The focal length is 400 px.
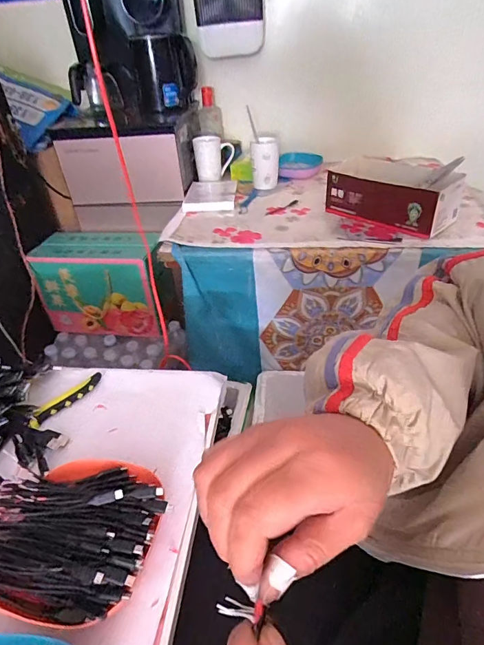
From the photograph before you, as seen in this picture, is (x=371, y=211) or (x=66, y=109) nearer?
(x=371, y=211)

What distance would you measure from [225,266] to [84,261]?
37.6 centimetres

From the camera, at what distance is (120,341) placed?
107.1 cm

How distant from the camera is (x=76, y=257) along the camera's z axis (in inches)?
38.00

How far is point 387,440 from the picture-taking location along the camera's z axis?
238 millimetres

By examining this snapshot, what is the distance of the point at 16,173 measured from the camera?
0.967 meters

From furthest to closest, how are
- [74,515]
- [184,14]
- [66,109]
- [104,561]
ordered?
[66,109], [184,14], [74,515], [104,561]

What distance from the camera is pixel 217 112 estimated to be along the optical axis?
1.112 meters

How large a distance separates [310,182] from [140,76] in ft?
1.655

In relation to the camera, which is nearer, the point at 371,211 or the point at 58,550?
the point at 58,550

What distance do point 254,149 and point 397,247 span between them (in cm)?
46.5

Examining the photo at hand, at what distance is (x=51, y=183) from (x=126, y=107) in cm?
28.0

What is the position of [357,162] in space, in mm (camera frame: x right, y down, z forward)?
(265, -367, 914)

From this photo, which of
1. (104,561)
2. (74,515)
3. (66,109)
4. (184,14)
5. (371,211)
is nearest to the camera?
(104,561)

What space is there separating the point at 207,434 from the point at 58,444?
0.170 m

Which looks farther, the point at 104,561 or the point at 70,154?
the point at 70,154

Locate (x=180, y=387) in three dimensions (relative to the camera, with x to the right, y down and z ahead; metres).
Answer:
(-0.080, 0.085, 0.519)

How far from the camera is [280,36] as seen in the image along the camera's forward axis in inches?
41.09

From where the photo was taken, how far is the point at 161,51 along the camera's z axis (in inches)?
37.21

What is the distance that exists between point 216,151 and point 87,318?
1.851ft

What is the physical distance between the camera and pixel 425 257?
29.94 inches

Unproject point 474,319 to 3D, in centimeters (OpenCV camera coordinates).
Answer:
(18.6, -0.3, 32.1)

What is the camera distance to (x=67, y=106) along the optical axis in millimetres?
1086
